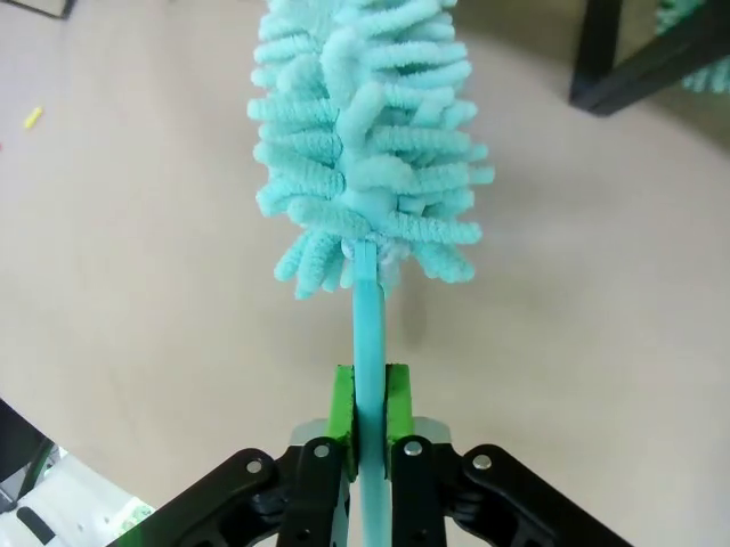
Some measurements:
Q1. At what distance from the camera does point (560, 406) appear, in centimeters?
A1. It's roughly 23.3 cm from the lens.

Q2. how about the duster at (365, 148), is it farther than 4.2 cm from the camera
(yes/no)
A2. Yes.

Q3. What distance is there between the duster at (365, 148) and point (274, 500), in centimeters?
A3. I get 9.3 cm.

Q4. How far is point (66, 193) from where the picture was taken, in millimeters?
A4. That's 264 mm.

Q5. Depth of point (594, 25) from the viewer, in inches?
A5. About 7.2 in from the camera.

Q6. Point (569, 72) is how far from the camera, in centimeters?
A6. Estimated at 19.3 cm.

